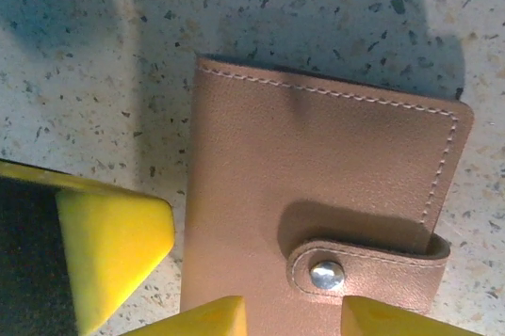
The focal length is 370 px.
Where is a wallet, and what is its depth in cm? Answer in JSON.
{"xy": [320, 174], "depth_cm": 9.8}
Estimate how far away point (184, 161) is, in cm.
13.0
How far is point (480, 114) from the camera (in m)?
0.103
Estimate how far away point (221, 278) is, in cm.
11.5
